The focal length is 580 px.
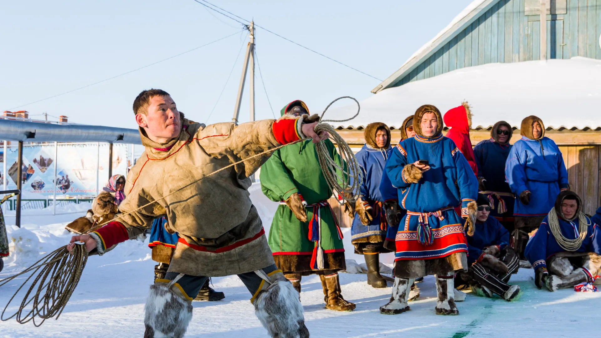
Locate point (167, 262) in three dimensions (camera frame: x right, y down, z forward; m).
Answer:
(-1.13, 0.80, 4.96)

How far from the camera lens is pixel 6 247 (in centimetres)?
577

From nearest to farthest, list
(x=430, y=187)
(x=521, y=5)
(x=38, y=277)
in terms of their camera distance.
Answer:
(x=38, y=277)
(x=430, y=187)
(x=521, y=5)

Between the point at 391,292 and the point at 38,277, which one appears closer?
the point at 38,277

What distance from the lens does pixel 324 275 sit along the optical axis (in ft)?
15.8

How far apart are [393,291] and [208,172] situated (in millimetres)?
2301

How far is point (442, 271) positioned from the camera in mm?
4473

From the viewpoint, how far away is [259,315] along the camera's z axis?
9.89ft

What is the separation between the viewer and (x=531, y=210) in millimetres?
6367

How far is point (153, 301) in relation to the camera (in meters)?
2.98

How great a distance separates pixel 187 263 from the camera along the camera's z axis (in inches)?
120

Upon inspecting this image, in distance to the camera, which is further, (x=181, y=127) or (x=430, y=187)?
(x=430, y=187)

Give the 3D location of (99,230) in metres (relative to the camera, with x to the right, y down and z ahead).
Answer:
(-1.03, 0.32, 2.98)

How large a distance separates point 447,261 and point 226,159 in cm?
228

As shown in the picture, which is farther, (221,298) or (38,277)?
(221,298)

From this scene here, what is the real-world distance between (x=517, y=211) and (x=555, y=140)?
2.17m

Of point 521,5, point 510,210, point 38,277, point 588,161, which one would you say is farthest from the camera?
point 521,5

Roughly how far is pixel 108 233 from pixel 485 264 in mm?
3513

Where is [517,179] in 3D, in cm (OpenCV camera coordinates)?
(236, 11, 631)

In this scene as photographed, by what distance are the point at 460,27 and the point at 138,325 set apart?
9736mm

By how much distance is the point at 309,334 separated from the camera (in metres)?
3.30

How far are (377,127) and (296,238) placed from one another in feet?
5.25

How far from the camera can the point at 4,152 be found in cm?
1341
